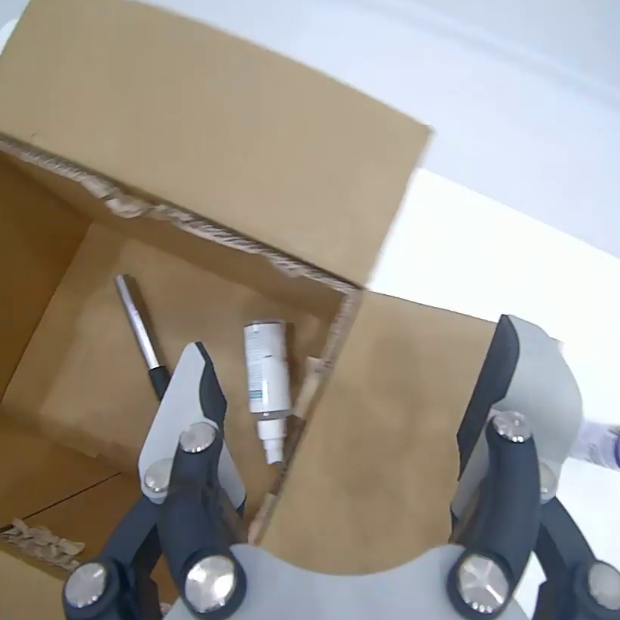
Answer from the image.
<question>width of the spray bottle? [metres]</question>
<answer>~0.038 m.</answer>
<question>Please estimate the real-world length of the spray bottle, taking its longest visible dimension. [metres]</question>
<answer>~0.134 m.</answer>
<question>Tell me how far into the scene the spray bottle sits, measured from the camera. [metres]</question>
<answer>~0.341 m.</answer>
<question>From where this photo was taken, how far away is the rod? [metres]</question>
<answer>~0.358 m.</answer>
